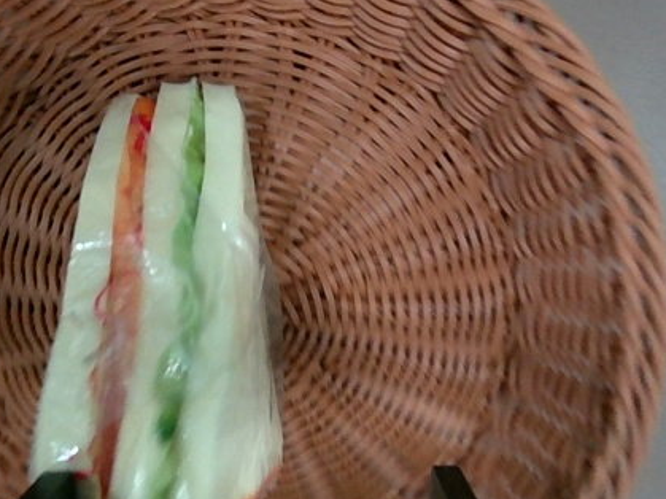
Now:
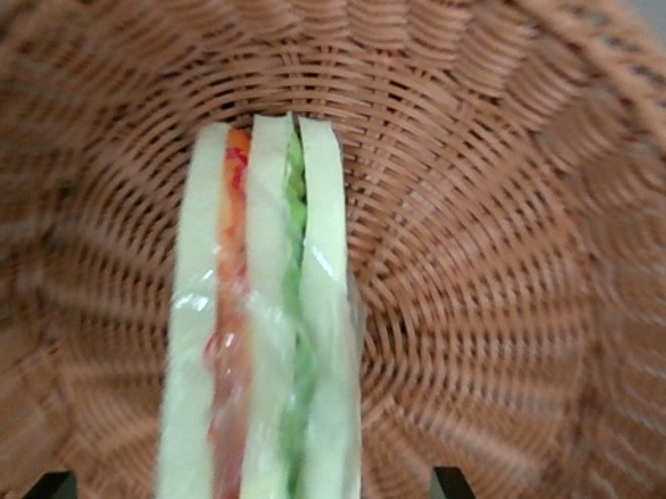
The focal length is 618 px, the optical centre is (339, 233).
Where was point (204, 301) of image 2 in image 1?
[98, 257]
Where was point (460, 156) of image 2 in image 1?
[366, 120]
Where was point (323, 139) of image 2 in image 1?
[225, 101]
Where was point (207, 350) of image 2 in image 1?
[97, 302]
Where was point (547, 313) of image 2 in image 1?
[464, 272]
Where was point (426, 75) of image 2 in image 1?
[329, 43]
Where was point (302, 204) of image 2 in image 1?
[201, 162]
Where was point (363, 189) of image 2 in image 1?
[273, 158]
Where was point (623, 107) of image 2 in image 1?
[507, 55]
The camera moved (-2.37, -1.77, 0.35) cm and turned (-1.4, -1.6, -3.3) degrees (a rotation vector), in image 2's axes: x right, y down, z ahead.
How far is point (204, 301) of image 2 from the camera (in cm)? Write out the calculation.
Same point in image 1: (98, 257)
Lens distortion: small
Without the rotation = (98, 257) rotated by (1.4, 1.6, 3.3) degrees = (117, 228)
Parallax in x = 117 - 204 = -87 px
Pixels from centre = 117 - 339 = -222 px
Depth = (focal length * move right - pixels from centre * move ahead) / parallax = (618 * (-2.37) - (-222) * 0.35) / (-87) = (-1464.66 - (-77.7)) / (-87) = -1386.96 / (-87) = 15.9 cm
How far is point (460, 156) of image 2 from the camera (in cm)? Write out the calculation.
Same point in image 1: (366, 120)
Lens distortion: small
Without the rotation = (366, 120) rotated by (1.4, 1.6, 3.3) degrees = (390, 106)
Parallax in x = 390 - 460 = -70 px
Pixels from centre = 390 - 339 = 51 px
Depth = (focal length * move right - pixels from centre * move ahead) / parallax = (618 * (-2.37) - 51 * 0.35) / (-70) = (-1464.66 - 17.85) / (-70) = -1482.51 / (-70) = 21.2 cm
